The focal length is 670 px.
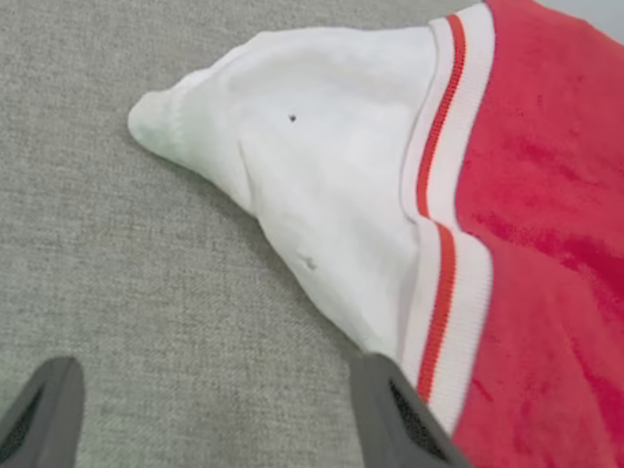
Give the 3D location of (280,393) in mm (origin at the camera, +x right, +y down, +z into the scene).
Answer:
(-7, 37, 155)

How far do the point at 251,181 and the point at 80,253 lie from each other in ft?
0.157

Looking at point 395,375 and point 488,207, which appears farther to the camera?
point 488,207

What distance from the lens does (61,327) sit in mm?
145

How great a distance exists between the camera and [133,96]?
206mm

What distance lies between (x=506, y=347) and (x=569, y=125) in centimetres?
8.6

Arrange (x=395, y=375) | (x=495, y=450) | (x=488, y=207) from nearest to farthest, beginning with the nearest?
(x=395, y=375), (x=495, y=450), (x=488, y=207)

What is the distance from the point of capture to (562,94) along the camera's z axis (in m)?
0.216

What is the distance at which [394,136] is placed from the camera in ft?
0.654

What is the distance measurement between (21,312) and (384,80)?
121 millimetres

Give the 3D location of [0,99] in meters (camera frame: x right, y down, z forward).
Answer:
(-0.087, -0.038, 0.185)

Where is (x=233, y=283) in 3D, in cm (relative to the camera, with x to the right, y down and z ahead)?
(-2.0, 1.3, 17.1)

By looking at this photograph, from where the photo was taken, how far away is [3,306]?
142 mm

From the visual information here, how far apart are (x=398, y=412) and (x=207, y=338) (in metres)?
0.074

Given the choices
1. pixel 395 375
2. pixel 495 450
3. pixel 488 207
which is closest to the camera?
pixel 395 375

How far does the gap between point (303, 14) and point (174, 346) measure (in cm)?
17.8

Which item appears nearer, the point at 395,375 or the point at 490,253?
the point at 395,375

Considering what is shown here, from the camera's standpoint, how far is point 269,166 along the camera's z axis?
6.95 inches

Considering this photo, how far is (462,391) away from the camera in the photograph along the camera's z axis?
0.509 feet

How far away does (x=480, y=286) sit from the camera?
163 mm

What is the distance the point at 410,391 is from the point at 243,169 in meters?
0.097

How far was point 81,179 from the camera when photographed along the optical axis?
0.176 m

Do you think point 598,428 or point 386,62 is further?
point 386,62
